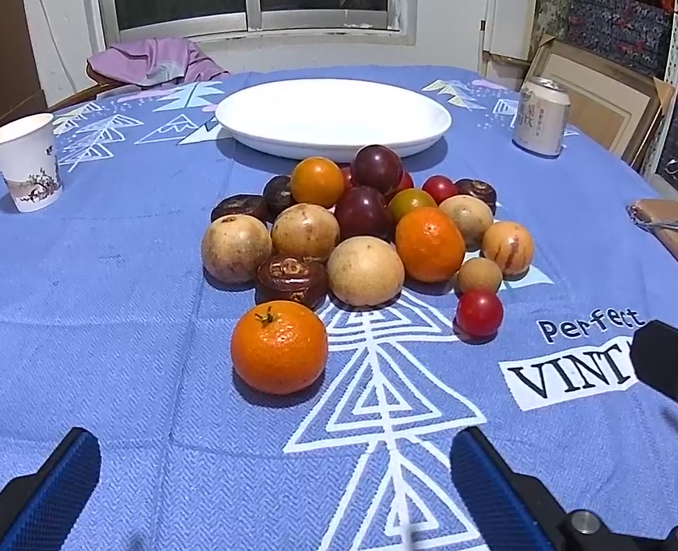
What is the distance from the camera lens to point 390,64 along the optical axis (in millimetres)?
1501

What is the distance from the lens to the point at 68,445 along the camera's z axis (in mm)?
81

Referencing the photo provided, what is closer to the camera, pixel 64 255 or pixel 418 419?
pixel 418 419

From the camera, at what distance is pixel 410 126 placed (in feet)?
1.603

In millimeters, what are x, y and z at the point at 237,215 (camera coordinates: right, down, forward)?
(-63, -38, 260)

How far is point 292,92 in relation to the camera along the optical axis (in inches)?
20.88

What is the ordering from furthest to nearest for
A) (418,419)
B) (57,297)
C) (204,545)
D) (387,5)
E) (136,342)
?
1. (387,5)
2. (57,297)
3. (136,342)
4. (418,419)
5. (204,545)

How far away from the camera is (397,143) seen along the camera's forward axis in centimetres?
36.3

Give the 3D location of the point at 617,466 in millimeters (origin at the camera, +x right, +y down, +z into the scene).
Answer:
(146, 90, 167)

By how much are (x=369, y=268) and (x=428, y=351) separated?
56 millimetres

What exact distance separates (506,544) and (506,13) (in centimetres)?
183.9

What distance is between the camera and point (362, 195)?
287 mm

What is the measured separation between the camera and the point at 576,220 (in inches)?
14.20

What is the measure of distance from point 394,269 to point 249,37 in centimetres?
143.5

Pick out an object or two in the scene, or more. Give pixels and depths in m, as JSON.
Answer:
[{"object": "paper cup", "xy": [26, 161], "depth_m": 0.308}, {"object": "small red tomato", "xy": [478, 313], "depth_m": 0.231}, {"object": "empty white oval plate", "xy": [333, 116], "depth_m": 0.504}, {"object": "drink can", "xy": [542, 116], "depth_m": 0.450}]

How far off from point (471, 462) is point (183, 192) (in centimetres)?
33.5

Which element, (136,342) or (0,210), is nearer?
(136,342)

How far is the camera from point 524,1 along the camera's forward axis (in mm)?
1346
